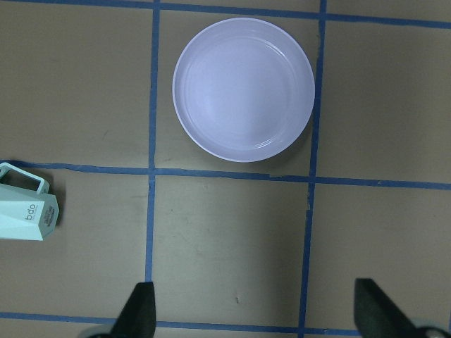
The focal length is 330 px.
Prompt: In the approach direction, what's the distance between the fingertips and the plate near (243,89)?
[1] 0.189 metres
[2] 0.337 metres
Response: [2] 0.337 metres

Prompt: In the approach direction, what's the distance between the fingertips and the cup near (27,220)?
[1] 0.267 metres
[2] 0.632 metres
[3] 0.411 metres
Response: [1] 0.267 metres

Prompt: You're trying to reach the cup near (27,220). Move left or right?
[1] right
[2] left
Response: [2] left

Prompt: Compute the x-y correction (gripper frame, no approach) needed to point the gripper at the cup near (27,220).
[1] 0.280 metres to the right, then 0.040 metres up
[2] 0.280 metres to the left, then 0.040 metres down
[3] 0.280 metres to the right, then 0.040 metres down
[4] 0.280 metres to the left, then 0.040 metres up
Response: [2] 0.280 metres to the left, then 0.040 metres down

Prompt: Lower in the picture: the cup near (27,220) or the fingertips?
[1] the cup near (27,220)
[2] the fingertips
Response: [2] the fingertips

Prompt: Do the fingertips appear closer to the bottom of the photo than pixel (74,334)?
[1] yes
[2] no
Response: [2] no

